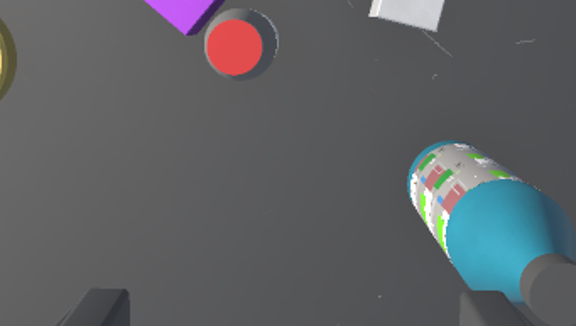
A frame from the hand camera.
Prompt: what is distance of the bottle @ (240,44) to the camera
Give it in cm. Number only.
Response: 35.6

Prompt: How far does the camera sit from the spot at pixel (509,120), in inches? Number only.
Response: 19.9

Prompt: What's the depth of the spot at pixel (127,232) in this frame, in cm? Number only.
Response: 52.6

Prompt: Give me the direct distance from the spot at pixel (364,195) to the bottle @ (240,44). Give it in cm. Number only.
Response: 20.4

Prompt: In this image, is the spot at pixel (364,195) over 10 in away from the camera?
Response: yep

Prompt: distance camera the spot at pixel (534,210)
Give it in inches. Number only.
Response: 13.9

